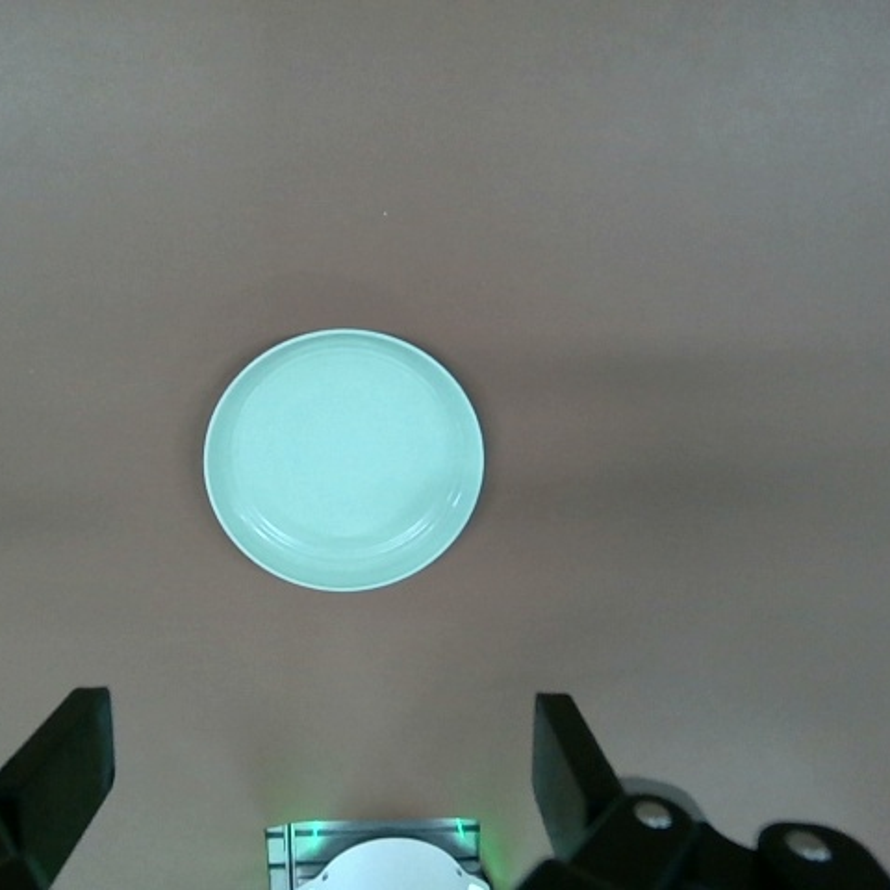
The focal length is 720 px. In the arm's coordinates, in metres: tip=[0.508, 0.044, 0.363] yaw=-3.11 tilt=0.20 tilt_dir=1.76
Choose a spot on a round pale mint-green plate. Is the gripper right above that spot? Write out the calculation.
Round pale mint-green plate: at (345, 444)
Spot straight below the gripper: (339, 376)
Error right in the picture ≈ 0.003 m
Error up in the picture ≈ -0.051 m
Picture right, in the arm's axes = (cos(yaw), sin(yaw)) = (cos(-3.11), sin(-3.11)) = (-1.000, -0.032)
Picture up, in the arm's axes = (-sin(yaw), cos(yaw)) = (0.032, -1.000)
Move = error right * picture right + error up * picture up = 0.003 * (-1.000, -0.032) + (-0.051) * (0.032, -1.000) = (-0.005, 0.051) m
New position = tip + move = (0.508, 0.044) + (-0.005, 0.051) = (0.503, 0.095) m
Length of the move = sqrt((-0.005)^2 + 0.051^2) = 0.051 m
Lined up (within 0.02 m)? 0.051 >= 0.02, so no
